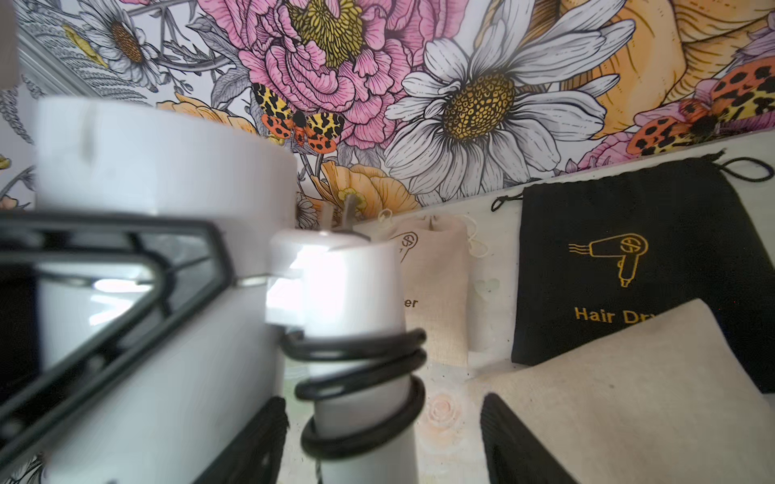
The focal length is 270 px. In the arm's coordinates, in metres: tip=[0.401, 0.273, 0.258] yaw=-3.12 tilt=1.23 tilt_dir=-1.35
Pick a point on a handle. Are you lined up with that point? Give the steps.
Handle: pixel (351, 284)
Where the gripper would land if it went straight down: (382, 407)
Error right in the picture ≈ 0.010 m, after correcting for the viewing angle (in raw pixels, the point is left of the landing spot)
Error up in the picture ≈ 0.022 m
Picture right, in the arm's axes = (cos(yaw), sin(yaw)) = (cos(-3.12), sin(-3.12)) = (-1.000, -0.022)
Picture up, in the arm's axes = (-sin(yaw), cos(yaw)) = (0.022, -1.000)
Move = error right × picture right + error up × picture up = 0.010 × (-1.000, -0.022) + 0.022 × (0.022, -1.000) = (-0.010, -0.022) m
Goal = tip + move = (0.401, 0.273) + (-0.010, -0.022) = (0.391, 0.251) m
Distance to move = √((-0.010)² + (-0.022)²) = 0.024 m
Lined up (within 0.02 m)? 0.024 ≥ 0.02, so no
